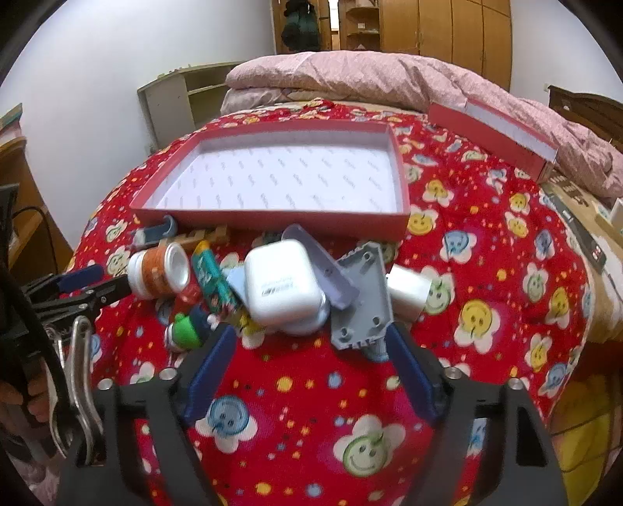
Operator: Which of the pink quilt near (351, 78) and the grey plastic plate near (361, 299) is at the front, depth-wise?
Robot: The grey plastic plate, it seems.
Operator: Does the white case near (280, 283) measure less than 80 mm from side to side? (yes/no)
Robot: yes
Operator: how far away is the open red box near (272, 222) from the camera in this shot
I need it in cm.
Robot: 18.7 cm from the camera.
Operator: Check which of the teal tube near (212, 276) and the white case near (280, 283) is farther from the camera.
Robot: That's the teal tube.
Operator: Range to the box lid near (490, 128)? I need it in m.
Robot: I'd estimate 0.290 m.
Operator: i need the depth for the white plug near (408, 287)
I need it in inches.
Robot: It's about 5.5 in away.
